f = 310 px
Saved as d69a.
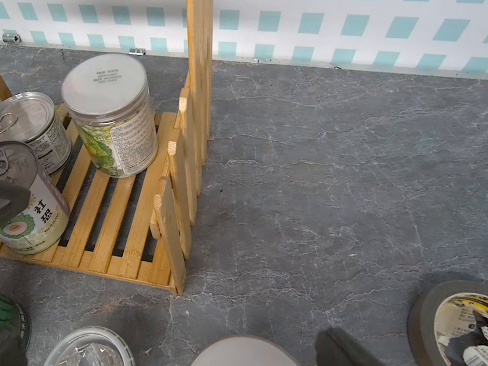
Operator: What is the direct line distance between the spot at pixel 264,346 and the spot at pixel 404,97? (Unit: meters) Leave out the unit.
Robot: 0.406
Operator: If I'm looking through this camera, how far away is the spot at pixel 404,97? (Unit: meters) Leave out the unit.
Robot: 0.490
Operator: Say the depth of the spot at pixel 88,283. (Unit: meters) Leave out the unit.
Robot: 0.297
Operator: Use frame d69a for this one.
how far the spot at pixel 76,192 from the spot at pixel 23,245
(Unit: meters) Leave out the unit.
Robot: 0.084
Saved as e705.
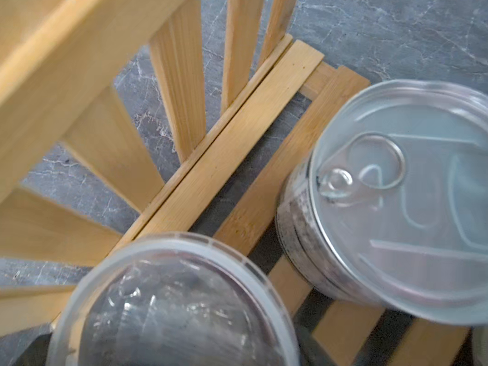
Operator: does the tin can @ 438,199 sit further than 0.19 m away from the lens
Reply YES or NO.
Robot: NO
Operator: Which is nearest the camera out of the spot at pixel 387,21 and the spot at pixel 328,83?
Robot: spot at pixel 328,83
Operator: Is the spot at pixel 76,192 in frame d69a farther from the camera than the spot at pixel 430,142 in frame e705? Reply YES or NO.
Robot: YES
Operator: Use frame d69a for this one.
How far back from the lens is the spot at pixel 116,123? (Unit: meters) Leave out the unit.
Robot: 0.280
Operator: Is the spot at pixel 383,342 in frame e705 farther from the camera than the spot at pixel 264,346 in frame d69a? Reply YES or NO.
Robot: NO
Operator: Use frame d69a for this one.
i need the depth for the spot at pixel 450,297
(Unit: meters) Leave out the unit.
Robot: 0.323
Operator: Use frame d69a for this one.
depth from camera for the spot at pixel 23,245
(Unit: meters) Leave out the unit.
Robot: 0.264
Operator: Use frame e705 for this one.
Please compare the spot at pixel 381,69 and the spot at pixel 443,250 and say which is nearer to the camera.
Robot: spot at pixel 443,250
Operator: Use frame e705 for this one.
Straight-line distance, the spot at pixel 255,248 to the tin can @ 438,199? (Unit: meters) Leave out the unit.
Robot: 0.082
